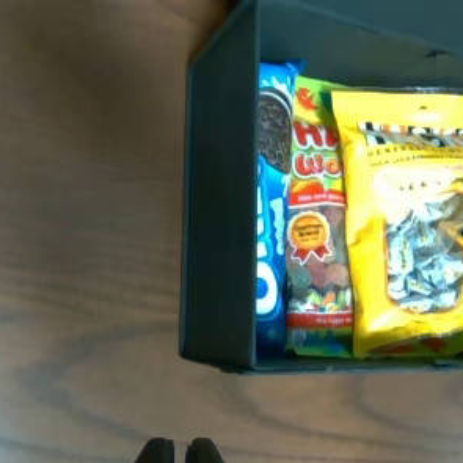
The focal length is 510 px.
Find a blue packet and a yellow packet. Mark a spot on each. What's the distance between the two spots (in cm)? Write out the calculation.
Blue packet: pixel (278, 76), depth ≈ 28.5 cm
Yellow packet: pixel (432, 291), depth ≈ 30.2 cm
Offset across the image ≈ 15.4 cm
Depth offset = 30.2 − 28.5 = 1.7 cm
Straight-line distance = √(offset across the image² + depth offset²) = √(15.4² + 1.7²) = 15.5 cm
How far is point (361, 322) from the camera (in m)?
0.299
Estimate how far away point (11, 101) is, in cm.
27.7
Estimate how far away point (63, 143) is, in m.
0.286
